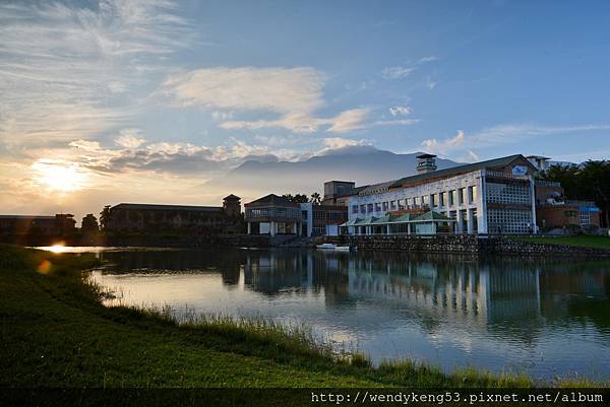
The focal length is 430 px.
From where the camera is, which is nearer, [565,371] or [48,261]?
[565,371]

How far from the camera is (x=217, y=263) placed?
164 feet

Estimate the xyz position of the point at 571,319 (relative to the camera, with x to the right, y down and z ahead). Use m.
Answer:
(11.01, 4.78, 17.95)

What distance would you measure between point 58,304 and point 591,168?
86085 mm

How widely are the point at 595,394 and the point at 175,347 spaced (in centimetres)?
913

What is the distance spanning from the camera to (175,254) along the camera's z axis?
68.3m

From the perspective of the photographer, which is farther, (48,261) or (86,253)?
(86,253)

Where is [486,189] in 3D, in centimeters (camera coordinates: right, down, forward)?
(2748, -216, 6588)

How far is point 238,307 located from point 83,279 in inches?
565

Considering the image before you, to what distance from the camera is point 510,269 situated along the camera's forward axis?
129ft

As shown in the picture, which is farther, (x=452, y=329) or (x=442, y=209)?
(x=442, y=209)

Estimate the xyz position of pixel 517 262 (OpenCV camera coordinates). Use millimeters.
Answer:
(22570, 6248, 46094)

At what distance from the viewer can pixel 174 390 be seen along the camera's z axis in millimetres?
7453

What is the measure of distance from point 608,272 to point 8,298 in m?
39.2

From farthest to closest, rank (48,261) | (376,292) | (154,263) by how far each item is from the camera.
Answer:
1. (154,263)
2. (48,261)
3. (376,292)

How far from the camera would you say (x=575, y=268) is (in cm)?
3812

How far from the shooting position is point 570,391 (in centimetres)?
864

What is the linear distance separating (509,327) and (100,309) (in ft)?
51.2

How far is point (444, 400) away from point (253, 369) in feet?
12.7

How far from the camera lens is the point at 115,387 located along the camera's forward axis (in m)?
7.51

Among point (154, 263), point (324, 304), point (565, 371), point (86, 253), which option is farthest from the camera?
point (86, 253)

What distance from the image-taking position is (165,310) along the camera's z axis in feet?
61.1

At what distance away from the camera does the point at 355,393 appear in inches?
309
